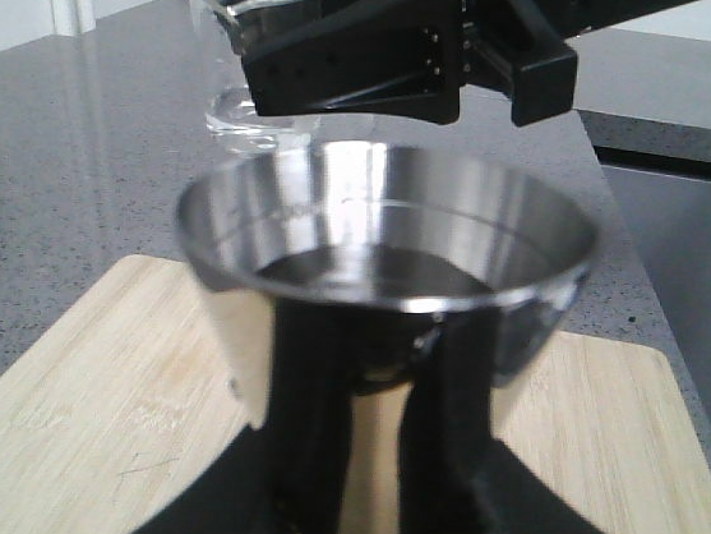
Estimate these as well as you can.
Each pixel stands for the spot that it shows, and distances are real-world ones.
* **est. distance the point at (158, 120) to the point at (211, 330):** 330 millimetres
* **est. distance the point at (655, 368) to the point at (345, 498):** 254 millimetres
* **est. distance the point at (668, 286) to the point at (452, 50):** 721 millimetres
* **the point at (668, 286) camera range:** 816 millimetres
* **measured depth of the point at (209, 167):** 479 millimetres
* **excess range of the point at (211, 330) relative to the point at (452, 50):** 82 millimetres
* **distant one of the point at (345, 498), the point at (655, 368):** The point at (655, 368)
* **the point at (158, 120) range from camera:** 557 millimetres
